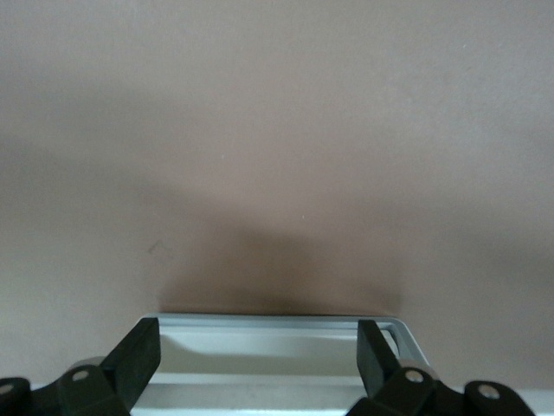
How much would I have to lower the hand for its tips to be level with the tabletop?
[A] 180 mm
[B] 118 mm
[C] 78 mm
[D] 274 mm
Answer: A
